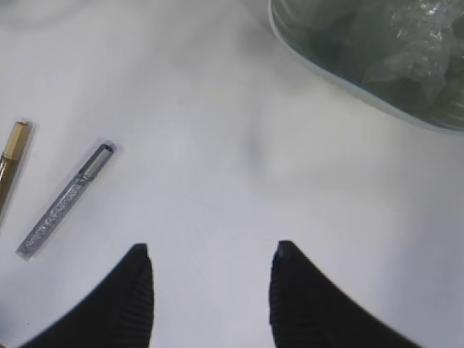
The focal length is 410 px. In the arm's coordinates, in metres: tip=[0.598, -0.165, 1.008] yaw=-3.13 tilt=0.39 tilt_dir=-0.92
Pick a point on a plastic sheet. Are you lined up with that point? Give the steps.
Plastic sheet: pixel (418, 30)
Going straight down, the gripper lands at: (268, 170)
Gap right in the image ≈ 0.096 m
Gap up in the image ≈ 0.095 m
Image right, in the arm's axes = (cos(yaw), sin(yaw)) = (cos(-3.13), sin(-3.13)) = (-1.000, -0.012)
Image up, in the arm's axes = (-sin(yaw), cos(yaw)) = (0.012, -1.000)
Move = gap right × image right + gap up × image up = 0.096 × (-1.000, -0.012) + 0.095 × (0.012, -1.000) = (-0.095, -0.096) m
Target = tip + move = (0.598, -0.165) + (-0.095, -0.096) = (0.503, -0.261) m
Length of the move = √((-0.095)² + (-0.096)²) = 0.135 m
Lined up (within 0.02 m)? 0.135 ≥ 0.02, so no
